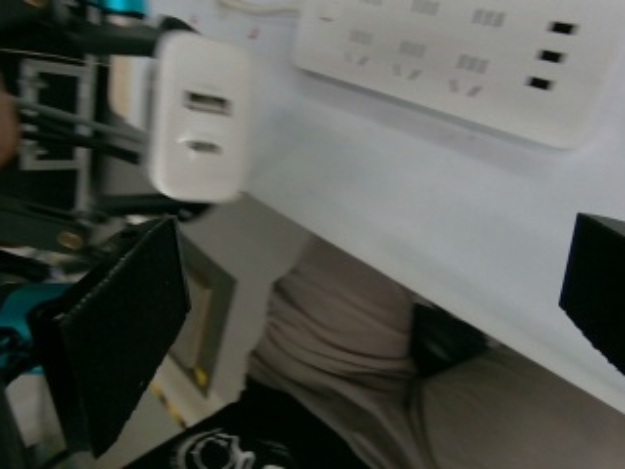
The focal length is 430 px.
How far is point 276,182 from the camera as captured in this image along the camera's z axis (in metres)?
0.401

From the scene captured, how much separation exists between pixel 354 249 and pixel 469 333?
0.300m

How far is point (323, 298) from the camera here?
0.544 meters

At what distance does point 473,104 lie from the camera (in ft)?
0.812

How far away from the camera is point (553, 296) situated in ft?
0.848

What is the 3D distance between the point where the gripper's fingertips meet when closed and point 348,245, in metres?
0.245

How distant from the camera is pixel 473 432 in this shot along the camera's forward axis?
0.439 metres

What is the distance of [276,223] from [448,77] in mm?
1101

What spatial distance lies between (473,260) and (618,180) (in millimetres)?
98

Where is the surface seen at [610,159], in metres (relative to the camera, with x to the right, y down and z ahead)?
(0.168, -0.042, 0.230)

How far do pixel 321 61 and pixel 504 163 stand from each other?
0.150 meters

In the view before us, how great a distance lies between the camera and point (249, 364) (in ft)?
2.049

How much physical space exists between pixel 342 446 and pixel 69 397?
1.590 ft

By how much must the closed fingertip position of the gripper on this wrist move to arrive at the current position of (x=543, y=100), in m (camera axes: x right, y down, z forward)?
(0.111, -0.079, 0.110)

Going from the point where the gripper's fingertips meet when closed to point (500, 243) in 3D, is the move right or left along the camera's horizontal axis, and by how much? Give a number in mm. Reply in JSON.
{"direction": "right", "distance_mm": 111}

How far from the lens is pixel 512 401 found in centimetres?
42.1

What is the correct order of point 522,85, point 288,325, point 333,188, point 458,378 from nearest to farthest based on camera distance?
point 522,85 < point 333,188 < point 458,378 < point 288,325

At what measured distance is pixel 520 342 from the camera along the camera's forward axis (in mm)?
277

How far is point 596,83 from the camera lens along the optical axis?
8.09 inches

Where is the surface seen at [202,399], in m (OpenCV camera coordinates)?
(-0.462, 0.696, 1.809)

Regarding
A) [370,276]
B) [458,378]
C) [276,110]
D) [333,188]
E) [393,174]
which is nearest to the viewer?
[393,174]

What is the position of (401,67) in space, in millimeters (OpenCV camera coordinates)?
(58, -109, 273)

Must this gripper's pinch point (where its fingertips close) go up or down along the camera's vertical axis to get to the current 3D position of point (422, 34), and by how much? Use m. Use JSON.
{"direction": "up", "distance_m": 0.132}

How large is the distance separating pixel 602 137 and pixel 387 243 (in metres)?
0.158

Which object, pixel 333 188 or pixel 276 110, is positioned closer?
pixel 333 188

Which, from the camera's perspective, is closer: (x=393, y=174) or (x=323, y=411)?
(x=393, y=174)
